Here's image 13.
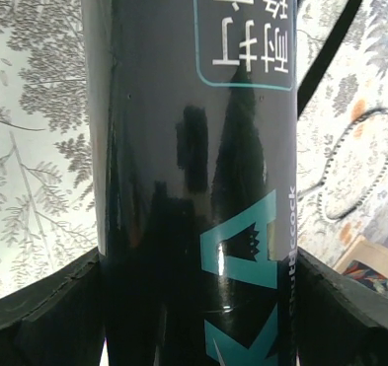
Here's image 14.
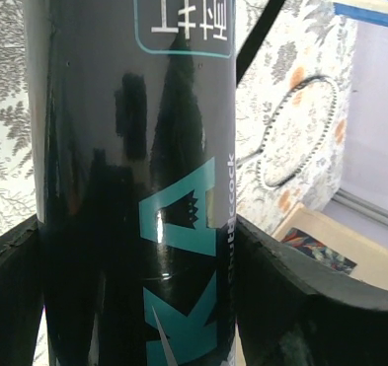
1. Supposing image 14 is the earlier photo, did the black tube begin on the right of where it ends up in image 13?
no
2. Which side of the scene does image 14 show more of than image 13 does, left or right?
right
